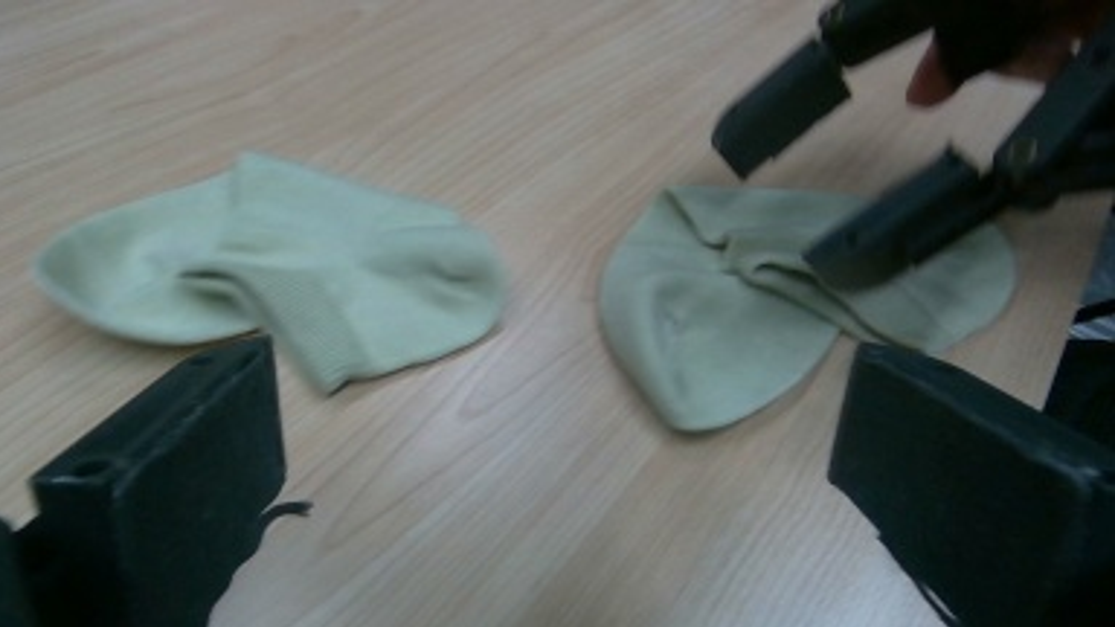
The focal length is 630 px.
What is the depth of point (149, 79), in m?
0.296
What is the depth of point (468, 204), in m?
0.239
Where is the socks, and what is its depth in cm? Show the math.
Position in the image: (277, 268)
Edge pixels: (94, 217), (488, 327)
Size in the image = √((488 − 94)² + (327 − 217)²) = 409 px
Physical size ≈ 13.7 cm
Depth = focal length × physical size / size in the image = 630 × 13.7 / 409 = 21.1 cm
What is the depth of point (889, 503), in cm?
8.1
